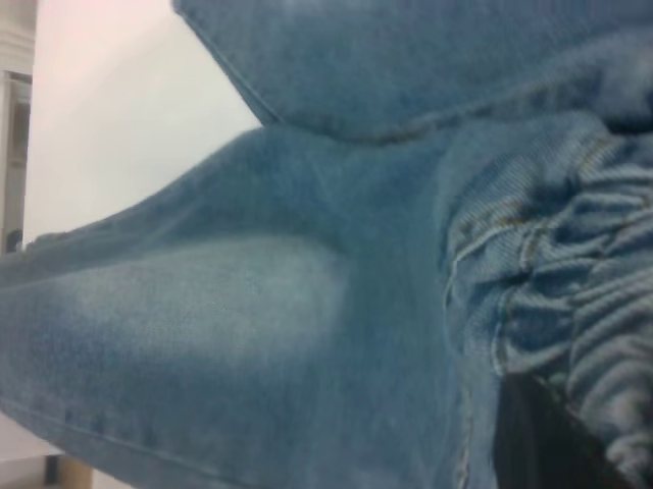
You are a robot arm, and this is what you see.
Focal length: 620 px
How far does the camera sit from the spot at (130, 166)?
A: 0.392 m
B: 0.572 m
=> B
Could you work out the distance between the spot at (130, 166) and the spot at (32, 221)?
A: 0.148 m
B: 0.294 m
=> B
Compute the norm of the vector from the spot at (148, 118) to the spot at (174, 149).
A: 0.060 m
B: 0.112 m
=> A
I'm trying to figure out if the spot at (36, 169) or the spot at (148, 118) is closer to the camera. Which?
A: the spot at (36, 169)
B: the spot at (148, 118)
=> B
Tell me how far into the scene the spot at (214, 96) sits, measured from the camera.
A: 1.477 m
B: 0.826 m
C: 2.641 m
D: 0.462 m
=> D
